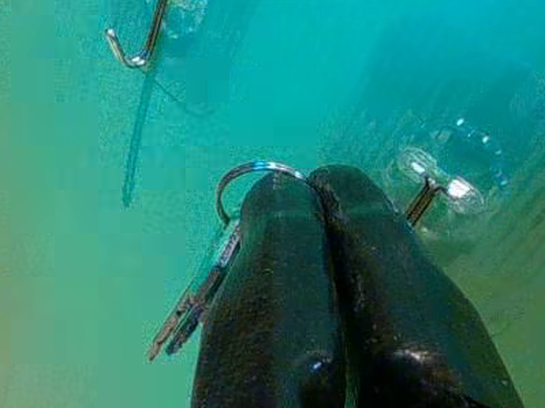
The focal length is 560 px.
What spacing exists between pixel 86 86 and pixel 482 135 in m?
0.14

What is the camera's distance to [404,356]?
0.203 feet

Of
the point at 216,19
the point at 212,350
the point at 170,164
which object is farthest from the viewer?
the point at 170,164

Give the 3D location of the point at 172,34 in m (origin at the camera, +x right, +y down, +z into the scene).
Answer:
(-0.028, -0.048, 0.153)

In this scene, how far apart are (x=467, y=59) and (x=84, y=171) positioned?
0.14 metres

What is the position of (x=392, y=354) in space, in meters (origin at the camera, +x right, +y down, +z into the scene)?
(0.013, 0.016, 0.062)

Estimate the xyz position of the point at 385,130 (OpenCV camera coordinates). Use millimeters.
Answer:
(24, -16, 118)

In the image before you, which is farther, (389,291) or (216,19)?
(216,19)

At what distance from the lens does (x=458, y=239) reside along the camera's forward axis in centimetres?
11.5

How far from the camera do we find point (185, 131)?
16.0 cm

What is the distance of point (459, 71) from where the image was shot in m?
0.10

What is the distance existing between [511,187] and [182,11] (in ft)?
0.32

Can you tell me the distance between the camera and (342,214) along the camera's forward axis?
0.09 m

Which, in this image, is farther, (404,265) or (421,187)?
(421,187)

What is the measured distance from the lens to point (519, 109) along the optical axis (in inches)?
3.96

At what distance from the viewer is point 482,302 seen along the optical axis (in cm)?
11.6

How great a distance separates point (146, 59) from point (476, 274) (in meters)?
0.11

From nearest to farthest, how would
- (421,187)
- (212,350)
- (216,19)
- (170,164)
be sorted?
(212,350)
(421,187)
(216,19)
(170,164)

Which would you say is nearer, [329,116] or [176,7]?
[329,116]

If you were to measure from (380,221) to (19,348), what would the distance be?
9.84 inches

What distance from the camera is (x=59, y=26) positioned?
18.9 cm

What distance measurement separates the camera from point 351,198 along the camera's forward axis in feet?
0.30

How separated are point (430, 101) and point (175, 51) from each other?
7.7 centimetres
